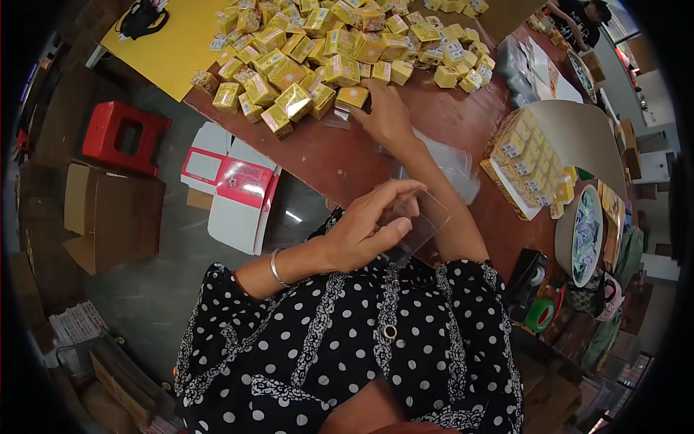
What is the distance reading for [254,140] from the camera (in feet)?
1.281

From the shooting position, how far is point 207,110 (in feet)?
1.254

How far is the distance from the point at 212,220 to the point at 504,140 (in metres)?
1.010

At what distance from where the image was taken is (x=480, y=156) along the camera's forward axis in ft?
1.414

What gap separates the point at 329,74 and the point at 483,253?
0.384 metres

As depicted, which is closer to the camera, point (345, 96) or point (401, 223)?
point (401, 223)

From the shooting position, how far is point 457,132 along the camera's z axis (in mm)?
429

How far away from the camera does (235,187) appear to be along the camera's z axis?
79.4 cm

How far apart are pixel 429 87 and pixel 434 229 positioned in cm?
32.0

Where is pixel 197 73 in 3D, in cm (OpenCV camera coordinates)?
(-31.4, -28.5, 33.0)

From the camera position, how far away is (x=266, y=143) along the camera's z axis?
39.2cm

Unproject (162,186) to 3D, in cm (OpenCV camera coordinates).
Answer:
(-101.5, -12.3, 92.6)

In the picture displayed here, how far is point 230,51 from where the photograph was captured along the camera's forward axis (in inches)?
13.93

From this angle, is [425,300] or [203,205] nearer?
[425,300]

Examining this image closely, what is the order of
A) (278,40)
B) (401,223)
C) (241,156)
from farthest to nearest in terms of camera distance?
1. (241,156)
2. (278,40)
3. (401,223)

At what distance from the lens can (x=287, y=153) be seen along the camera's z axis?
15.53 inches

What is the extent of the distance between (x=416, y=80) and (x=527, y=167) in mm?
311

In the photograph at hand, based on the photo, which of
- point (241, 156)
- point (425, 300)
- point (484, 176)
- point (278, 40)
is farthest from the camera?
point (241, 156)

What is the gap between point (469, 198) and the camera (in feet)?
1.332

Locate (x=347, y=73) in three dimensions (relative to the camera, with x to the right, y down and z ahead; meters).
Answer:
(0.004, -0.225, 0.322)

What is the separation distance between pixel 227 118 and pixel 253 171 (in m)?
0.431

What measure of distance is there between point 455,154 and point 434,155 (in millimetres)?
49

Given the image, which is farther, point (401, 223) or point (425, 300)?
point (425, 300)
